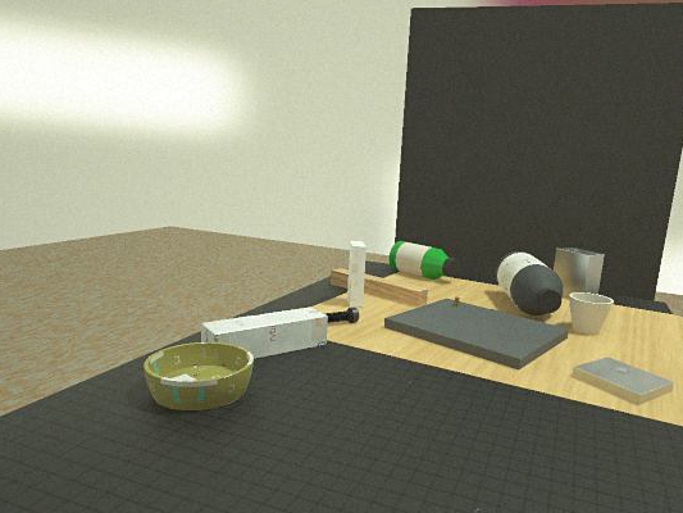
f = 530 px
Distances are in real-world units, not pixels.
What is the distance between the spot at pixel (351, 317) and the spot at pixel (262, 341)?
~14 centimeters
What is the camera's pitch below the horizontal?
~11°
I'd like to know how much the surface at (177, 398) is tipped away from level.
~76°
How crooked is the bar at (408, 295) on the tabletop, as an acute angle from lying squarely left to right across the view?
~42°
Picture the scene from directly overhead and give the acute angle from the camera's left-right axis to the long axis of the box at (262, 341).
~34°
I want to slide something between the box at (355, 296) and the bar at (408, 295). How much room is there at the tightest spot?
~3 centimeters
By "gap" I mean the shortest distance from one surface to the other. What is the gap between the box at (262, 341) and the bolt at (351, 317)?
~3 centimeters
